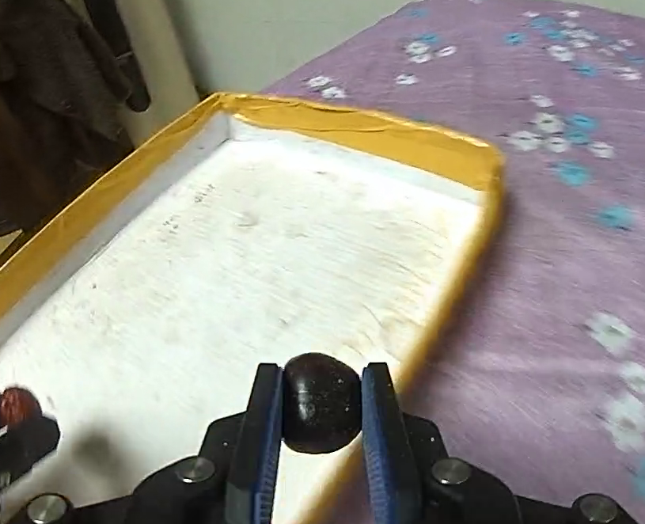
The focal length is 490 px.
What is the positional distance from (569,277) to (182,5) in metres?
2.005

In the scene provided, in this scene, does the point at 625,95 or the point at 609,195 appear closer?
the point at 609,195

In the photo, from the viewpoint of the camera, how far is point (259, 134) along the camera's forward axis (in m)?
0.349

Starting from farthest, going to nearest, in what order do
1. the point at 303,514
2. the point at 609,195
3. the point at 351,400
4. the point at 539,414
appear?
the point at 609,195 → the point at 539,414 → the point at 303,514 → the point at 351,400

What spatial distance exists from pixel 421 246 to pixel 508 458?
0.413ft

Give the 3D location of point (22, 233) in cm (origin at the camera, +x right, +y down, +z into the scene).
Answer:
(-62.3, -5.7, 87.4)

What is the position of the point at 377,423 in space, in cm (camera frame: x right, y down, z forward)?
(1.1, 3.2, 9.2)

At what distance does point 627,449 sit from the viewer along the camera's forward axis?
0.162m

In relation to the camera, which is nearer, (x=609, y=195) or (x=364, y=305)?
(x=364, y=305)

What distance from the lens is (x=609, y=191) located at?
269 millimetres

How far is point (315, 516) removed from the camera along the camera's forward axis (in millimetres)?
146

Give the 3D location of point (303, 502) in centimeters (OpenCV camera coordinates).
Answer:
(-0.7, 9.6, 17.7)

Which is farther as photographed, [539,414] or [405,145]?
[405,145]

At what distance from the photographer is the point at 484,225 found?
8.46 inches

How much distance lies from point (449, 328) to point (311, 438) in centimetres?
13.4

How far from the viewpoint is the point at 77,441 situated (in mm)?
206

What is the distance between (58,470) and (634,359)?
0.277 meters

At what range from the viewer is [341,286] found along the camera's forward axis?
252mm

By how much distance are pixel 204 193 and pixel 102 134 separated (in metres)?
0.759

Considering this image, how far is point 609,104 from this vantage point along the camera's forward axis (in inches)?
13.23

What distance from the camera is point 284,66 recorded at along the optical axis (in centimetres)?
171.4

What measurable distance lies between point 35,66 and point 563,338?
97.0cm

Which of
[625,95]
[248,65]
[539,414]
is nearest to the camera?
[539,414]
